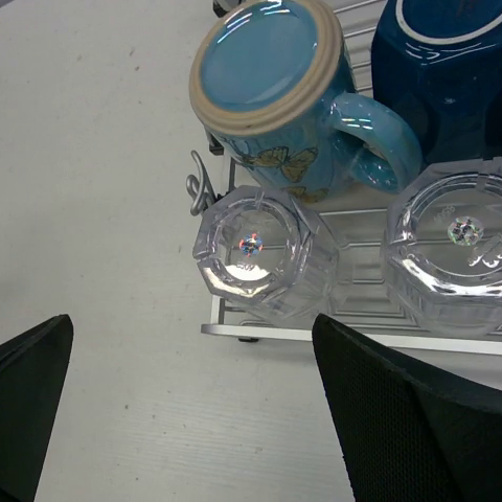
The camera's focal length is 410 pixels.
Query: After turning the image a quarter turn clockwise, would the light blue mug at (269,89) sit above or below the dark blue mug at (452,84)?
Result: Above
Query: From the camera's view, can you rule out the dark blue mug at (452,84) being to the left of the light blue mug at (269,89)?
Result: Yes
